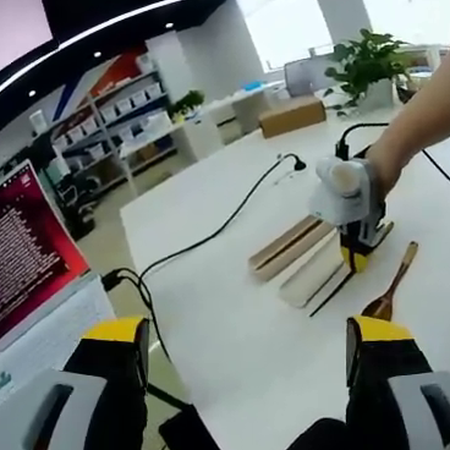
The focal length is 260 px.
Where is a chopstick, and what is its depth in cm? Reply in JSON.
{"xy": [330, 296], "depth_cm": 35.8}
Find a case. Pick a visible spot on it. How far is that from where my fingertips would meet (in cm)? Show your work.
Where the fingertips would meet: at (252, 300), depth ≈ 12.4 cm
Case: at (292, 258), depth ≈ 44.9 cm
Ahead = object depth - fingertip depth = 44.9 - 12.4 = 32.5 cm
Right of the fingertips ≈ 6.6 cm
Down from the fingertips ≈ 5.1 cm
Total distance = √(ahead² + right² + down²) = √(32.5² + 6.6² + 5.1²) = 33.6 cm
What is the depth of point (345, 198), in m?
0.257
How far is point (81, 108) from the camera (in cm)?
434.6
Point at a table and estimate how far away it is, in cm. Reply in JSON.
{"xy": [241, 334], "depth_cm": 35.2}
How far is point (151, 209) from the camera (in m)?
0.892
